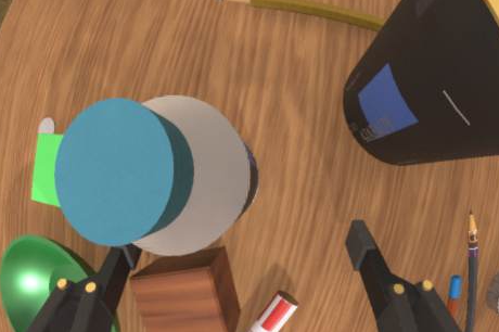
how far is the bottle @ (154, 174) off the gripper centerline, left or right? My estimate is 0.6 in left.
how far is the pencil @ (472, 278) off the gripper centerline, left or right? My estimate is 6.0 in right.
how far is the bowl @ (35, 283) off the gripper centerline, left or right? My estimate is 6.4 in left.
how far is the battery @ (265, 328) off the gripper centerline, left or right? My estimate is 0.4 in right.
